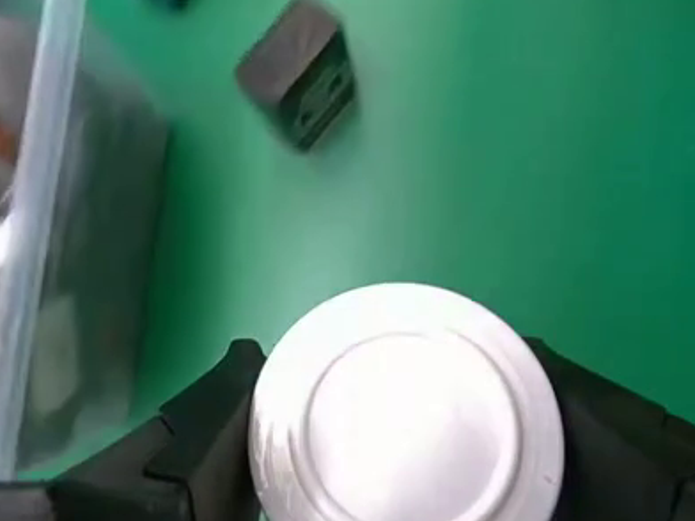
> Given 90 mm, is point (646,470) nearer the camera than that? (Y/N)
Y
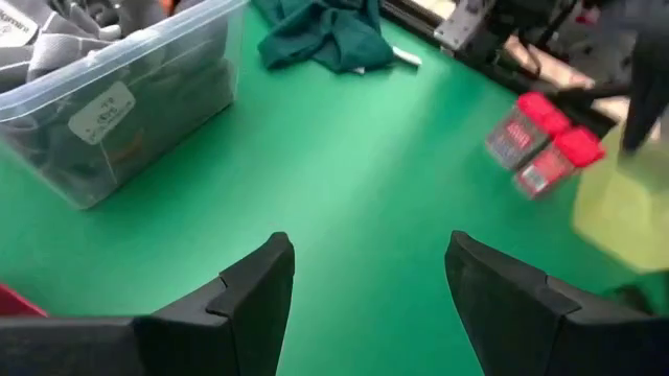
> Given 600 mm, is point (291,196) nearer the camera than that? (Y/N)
Y
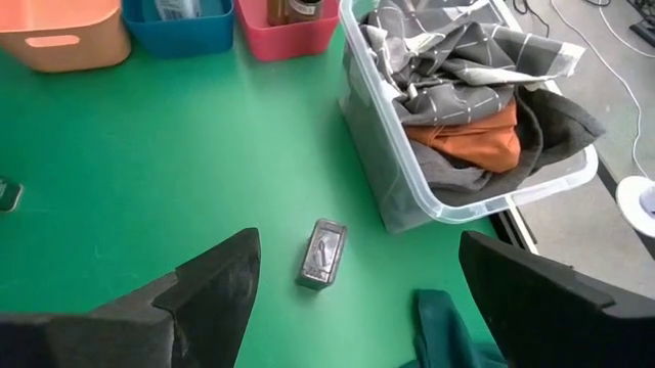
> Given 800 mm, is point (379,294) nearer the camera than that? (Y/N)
Y
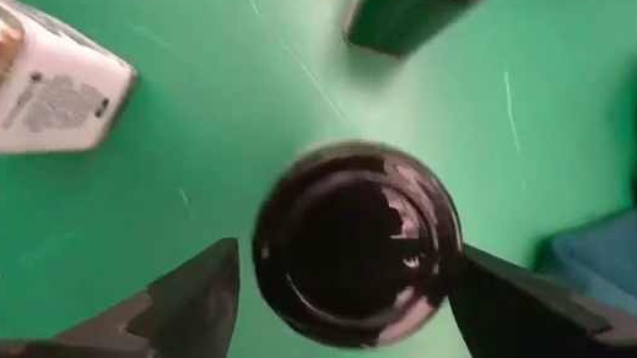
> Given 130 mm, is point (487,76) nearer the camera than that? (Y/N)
N
